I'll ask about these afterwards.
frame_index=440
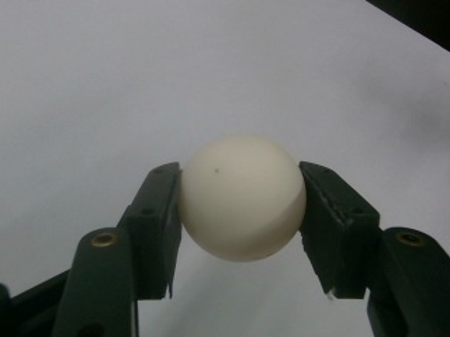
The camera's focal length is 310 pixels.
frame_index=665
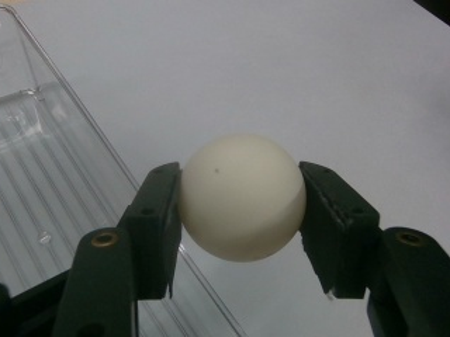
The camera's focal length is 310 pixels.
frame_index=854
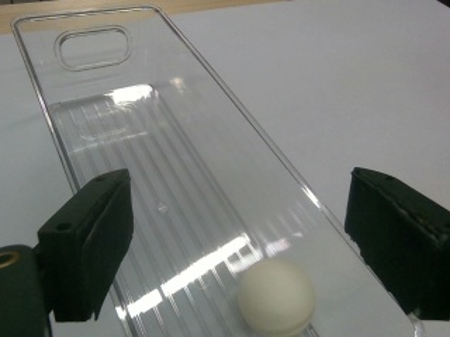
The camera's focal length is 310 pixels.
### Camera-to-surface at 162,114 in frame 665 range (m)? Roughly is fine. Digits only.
0.27

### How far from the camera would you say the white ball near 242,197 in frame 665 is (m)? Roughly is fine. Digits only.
0.08

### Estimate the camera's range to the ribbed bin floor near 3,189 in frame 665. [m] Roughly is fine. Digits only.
0.20

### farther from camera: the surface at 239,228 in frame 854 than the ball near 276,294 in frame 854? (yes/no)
Yes.

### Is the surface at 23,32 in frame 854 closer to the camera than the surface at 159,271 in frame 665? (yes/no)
No.

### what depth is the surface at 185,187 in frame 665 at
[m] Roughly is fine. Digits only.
0.09

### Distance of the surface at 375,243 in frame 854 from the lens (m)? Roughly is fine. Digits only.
0.09

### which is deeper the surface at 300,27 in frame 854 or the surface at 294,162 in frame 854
surface at 300,27 in frame 854

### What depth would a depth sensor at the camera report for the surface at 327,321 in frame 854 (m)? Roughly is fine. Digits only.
0.19

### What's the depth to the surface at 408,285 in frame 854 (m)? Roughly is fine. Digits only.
0.07

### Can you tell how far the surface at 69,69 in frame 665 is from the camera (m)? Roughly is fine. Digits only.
0.26

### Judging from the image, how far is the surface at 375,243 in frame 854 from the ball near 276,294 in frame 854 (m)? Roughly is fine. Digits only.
0.08

